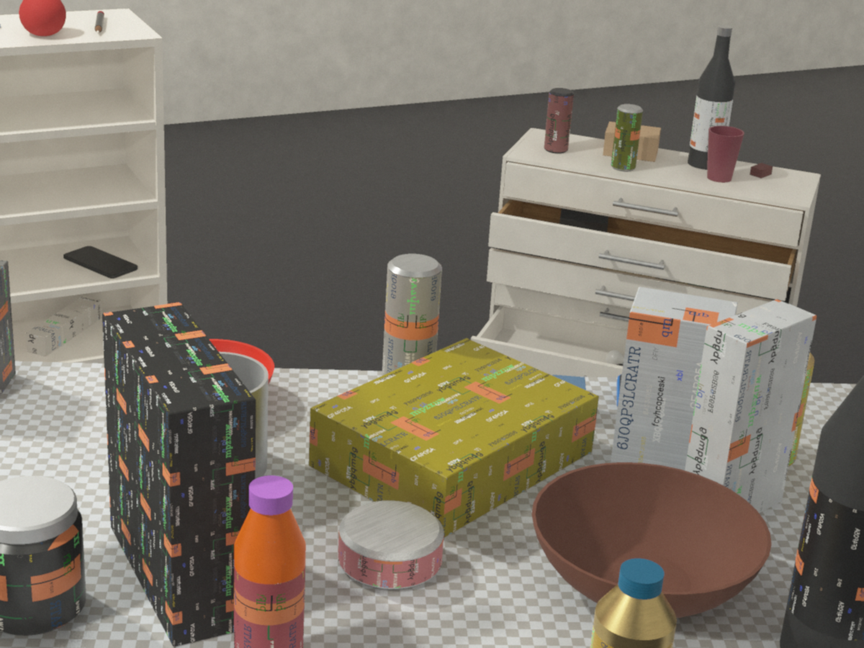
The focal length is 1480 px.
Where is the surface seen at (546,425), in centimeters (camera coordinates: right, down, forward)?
(10.2, 9.0, 131.3)

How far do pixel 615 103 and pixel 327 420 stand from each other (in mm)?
3948

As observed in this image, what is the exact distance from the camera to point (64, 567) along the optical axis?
108.4 centimetres

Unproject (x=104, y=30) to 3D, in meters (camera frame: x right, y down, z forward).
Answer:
(-0.578, -0.518, 2.608)

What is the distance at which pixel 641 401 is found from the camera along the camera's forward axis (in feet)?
4.321

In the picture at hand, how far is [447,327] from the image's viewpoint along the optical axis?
338.9 centimetres

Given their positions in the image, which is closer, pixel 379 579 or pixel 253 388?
pixel 379 579

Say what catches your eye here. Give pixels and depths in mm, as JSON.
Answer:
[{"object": "box", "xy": [453, 432], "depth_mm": 1288}]

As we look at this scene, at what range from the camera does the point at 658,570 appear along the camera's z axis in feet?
3.321

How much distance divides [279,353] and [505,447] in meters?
1.987

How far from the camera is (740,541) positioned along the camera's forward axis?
1210mm

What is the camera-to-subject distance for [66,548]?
107.9 cm

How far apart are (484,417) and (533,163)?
74.39 inches

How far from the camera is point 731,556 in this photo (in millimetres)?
1208

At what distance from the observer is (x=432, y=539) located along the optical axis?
118.2cm

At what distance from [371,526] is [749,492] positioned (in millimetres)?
338

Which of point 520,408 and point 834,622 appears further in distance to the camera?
point 520,408
